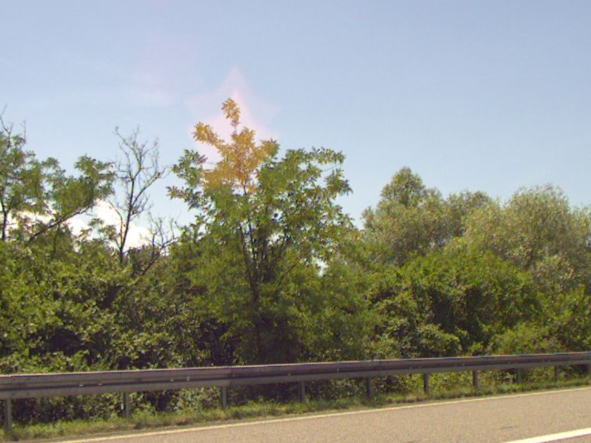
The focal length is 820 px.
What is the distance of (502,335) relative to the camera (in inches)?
961

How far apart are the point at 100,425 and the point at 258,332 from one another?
6.46 m

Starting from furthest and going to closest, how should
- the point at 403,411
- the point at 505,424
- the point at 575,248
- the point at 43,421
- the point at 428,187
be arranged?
1. the point at 428,187
2. the point at 575,248
3. the point at 403,411
4. the point at 505,424
5. the point at 43,421

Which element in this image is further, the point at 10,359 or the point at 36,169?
the point at 36,169

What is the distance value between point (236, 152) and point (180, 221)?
7.08 feet

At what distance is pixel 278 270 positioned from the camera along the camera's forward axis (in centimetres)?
1925

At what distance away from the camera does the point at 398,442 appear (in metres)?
10.3

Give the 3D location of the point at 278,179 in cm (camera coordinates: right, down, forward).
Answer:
(-41, -85, 1814)

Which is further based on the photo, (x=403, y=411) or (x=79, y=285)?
(x=79, y=285)

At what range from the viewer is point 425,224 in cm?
4770

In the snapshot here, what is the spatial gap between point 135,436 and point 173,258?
13.0 meters

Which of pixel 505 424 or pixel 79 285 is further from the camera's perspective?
pixel 79 285

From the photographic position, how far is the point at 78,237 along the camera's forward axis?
27.6 m

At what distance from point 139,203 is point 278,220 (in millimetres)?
3285

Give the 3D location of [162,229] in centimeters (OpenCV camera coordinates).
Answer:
(-325, 17, 1992)

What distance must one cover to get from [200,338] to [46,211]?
293 inches

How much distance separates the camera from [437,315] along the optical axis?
24878mm

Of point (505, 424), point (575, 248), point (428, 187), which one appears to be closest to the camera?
point (505, 424)

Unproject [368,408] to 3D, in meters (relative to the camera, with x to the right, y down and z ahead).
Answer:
(1.25, 3.11, 14.27)

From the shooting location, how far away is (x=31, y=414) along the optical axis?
12.3m

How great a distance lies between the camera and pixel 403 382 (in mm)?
19587

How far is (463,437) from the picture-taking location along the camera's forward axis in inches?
424

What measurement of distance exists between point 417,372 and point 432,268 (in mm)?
6618
